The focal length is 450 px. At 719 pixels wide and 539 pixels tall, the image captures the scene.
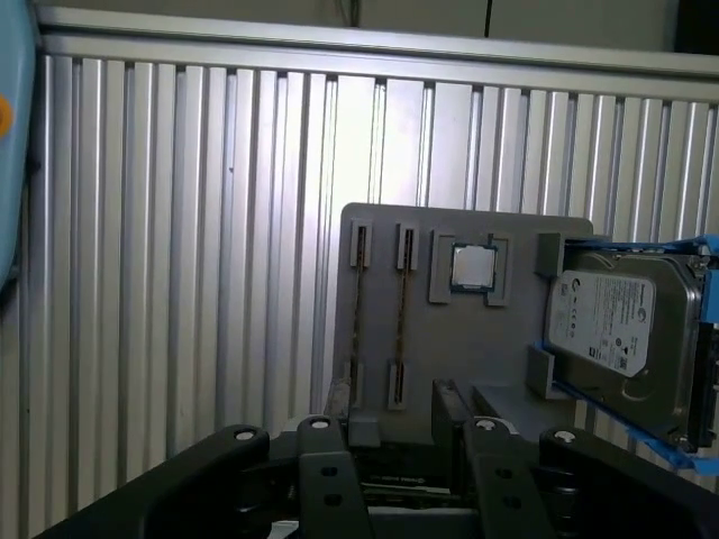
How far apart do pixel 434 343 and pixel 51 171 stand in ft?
1.096

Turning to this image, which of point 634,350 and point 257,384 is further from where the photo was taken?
point 257,384

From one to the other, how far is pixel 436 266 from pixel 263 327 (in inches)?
5.80

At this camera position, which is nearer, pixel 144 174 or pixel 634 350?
pixel 634 350

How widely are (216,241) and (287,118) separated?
0.372 feet

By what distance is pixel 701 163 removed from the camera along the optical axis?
0.364 metres

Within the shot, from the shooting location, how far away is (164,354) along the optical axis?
1.188 ft

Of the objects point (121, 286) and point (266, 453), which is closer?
point (266, 453)

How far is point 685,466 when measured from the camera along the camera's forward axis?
0.706 feet

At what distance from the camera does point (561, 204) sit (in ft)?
1.201

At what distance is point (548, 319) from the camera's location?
0.350 meters

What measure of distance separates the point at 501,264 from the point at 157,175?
281 millimetres

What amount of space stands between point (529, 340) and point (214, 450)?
31.3cm

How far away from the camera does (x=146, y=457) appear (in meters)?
0.368

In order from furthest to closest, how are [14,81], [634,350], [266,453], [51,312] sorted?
1. [51,312]
2. [14,81]
3. [634,350]
4. [266,453]

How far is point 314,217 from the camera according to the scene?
0.356m

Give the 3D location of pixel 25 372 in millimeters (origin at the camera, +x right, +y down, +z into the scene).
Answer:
(-274, 80, 359)

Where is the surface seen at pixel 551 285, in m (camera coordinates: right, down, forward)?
(0.151, 0.009, 0.350)

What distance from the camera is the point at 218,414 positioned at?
36.7cm

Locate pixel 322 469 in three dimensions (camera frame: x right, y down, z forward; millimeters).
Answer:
(-8, 40, 92)

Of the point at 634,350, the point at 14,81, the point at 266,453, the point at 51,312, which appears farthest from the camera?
the point at 51,312

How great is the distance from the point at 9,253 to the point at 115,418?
15.2 centimetres

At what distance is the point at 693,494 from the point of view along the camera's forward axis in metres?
0.084
